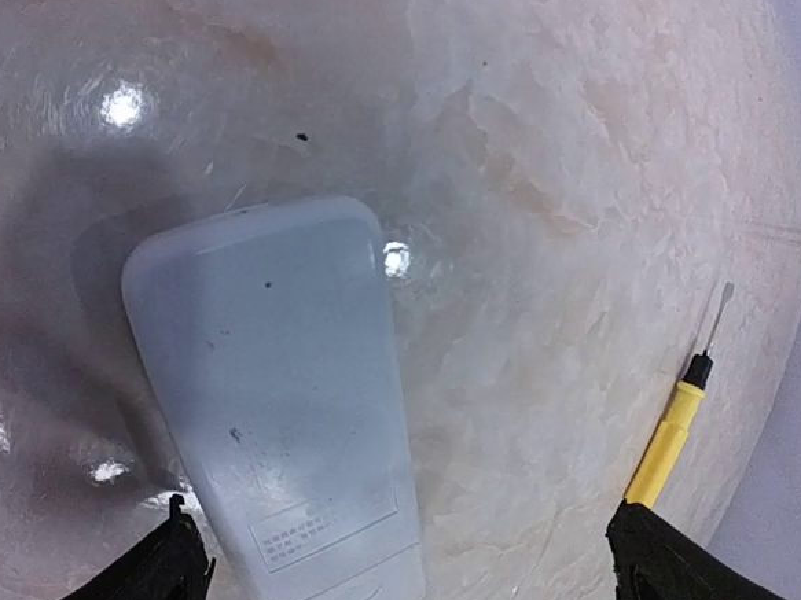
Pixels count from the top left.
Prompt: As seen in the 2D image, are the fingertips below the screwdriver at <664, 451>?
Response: yes

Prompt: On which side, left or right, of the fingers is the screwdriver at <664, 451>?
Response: right

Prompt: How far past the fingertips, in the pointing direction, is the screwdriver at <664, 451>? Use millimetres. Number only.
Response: 117

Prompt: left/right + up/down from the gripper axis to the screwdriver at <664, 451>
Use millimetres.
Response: right by 151 / down by 97

